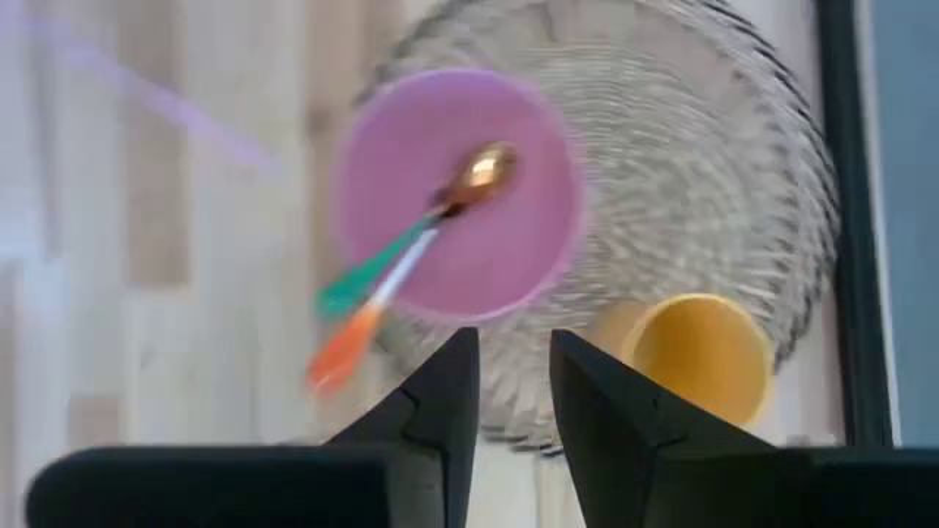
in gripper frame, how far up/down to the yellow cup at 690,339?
down: 8.9 centimetres

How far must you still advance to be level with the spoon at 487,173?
~22.9 centimetres

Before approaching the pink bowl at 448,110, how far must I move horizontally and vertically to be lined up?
left: 2.6 centimetres and up: 4.1 centimetres

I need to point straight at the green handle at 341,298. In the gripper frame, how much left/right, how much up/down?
left: 8.5 centimetres and down: 5.8 centimetres

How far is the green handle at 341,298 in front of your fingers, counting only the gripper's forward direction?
~15.1 centimetres

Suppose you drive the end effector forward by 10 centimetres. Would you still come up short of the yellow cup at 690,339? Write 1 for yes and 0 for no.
1

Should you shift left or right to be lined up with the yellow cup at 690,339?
right

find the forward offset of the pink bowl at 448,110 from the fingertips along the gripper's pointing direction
~22.2 centimetres

